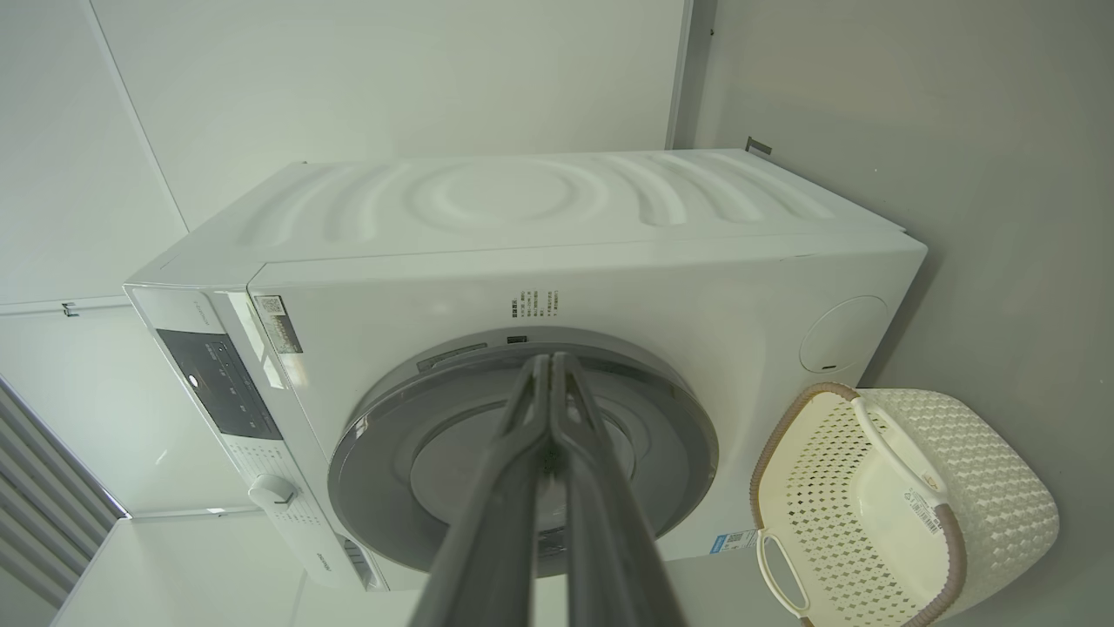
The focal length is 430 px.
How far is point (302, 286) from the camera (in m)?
0.322
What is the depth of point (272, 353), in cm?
34.7
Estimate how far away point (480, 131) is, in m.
0.787
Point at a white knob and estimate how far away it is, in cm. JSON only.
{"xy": [272, 490], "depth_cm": 41.4}
